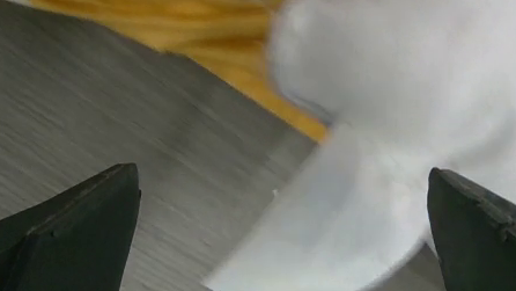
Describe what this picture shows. A blurry close view from a gripper shows soft-looking white material and something yellow-orange lying on a grey, faintly streaked surface.
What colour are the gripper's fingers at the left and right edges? The gripper's fingers are black.
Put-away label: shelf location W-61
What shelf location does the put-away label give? W-61
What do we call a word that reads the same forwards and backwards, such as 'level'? It is called a palindrome.
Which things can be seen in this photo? There is a white cloth-like item, a yellow-orange item, a grey surface and two dark gripper fingers.
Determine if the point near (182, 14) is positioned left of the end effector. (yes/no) Yes
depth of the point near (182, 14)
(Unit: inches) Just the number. 10.1
